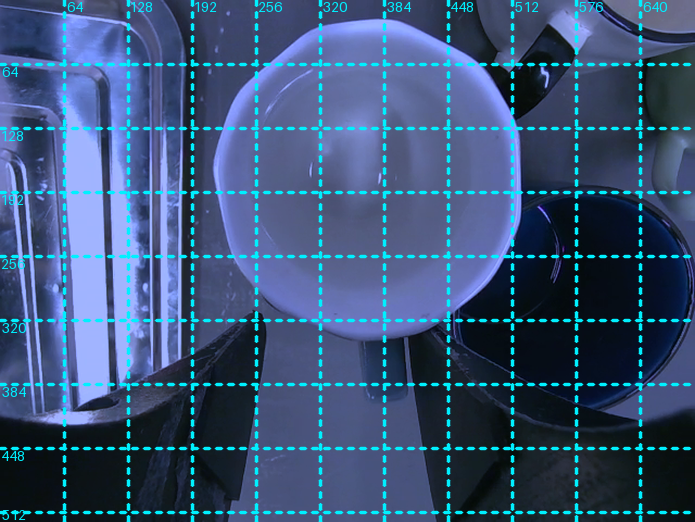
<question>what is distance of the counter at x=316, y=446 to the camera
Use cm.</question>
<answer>26.1</answer>
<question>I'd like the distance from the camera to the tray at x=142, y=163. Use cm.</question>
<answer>21.6</answer>
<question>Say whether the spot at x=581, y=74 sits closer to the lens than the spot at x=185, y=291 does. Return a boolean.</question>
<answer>true</answer>
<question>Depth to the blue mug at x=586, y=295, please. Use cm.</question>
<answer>20.4</answer>
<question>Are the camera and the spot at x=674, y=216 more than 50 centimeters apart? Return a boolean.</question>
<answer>false</answer>
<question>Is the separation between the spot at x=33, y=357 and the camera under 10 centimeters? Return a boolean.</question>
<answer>false</answer>
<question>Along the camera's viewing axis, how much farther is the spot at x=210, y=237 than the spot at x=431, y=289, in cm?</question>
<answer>10.5</answer>
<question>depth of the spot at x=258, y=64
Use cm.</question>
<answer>20.7</answer>
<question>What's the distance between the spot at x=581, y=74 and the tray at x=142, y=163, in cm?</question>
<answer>21.6</answer>
